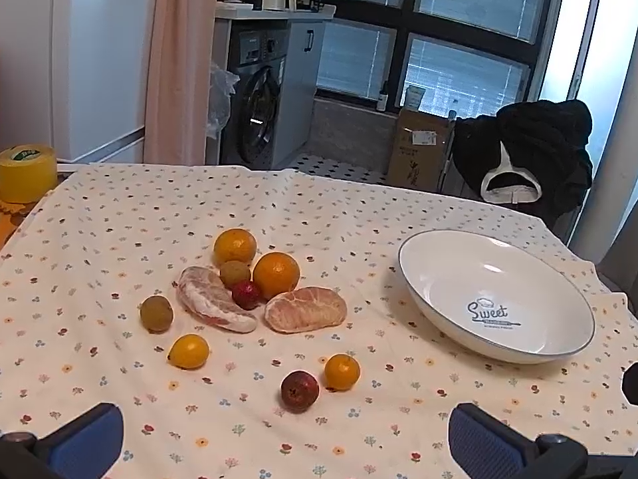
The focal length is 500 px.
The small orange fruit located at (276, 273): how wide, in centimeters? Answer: It's about 4.0 centimeters across.
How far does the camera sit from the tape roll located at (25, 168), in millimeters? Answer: Approximately 510 millimeters.
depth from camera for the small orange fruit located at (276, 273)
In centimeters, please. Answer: Roughly 41.2 centimeters.
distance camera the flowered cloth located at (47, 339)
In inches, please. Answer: It's 13.5 inches away.
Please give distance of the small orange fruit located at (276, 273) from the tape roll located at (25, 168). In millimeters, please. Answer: My estimate is 339 millimeters.
